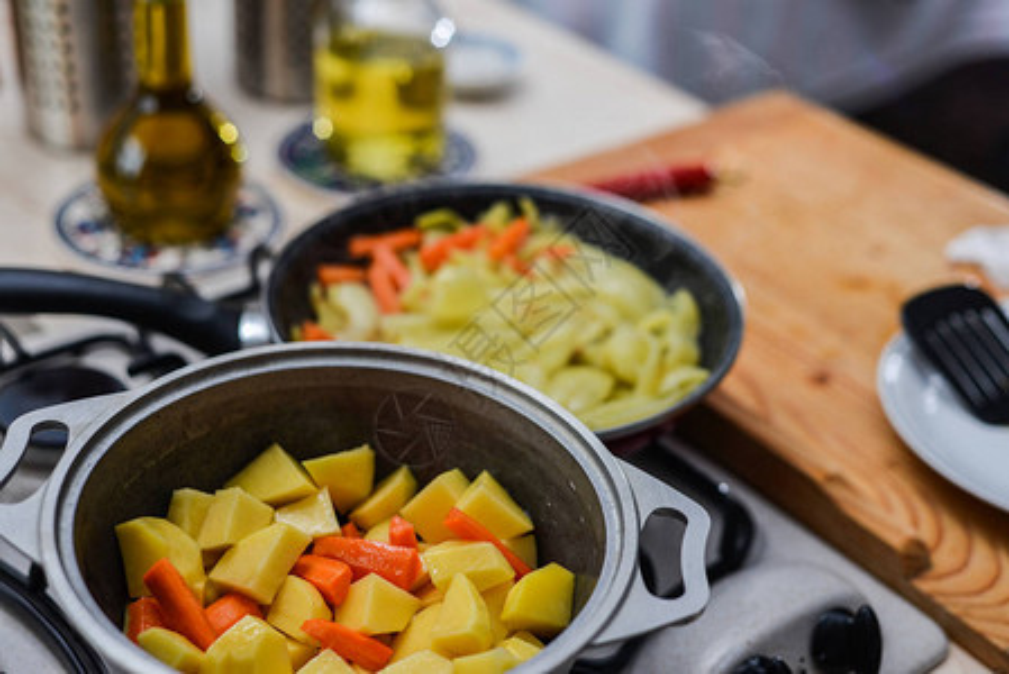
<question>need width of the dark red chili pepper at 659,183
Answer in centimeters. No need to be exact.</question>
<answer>2 cm</answer>
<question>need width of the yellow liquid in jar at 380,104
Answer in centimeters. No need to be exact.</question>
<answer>10 cm</answer>
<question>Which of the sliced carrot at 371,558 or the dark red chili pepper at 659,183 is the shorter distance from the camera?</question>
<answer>The sliced carrot</answer>
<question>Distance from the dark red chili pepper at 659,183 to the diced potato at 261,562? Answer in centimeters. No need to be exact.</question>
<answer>59 cm</answer>
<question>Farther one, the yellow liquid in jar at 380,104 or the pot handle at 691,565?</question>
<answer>The yellow liquid in jar</answer>
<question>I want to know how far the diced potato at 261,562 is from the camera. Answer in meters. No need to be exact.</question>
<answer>0.75 m</answer>
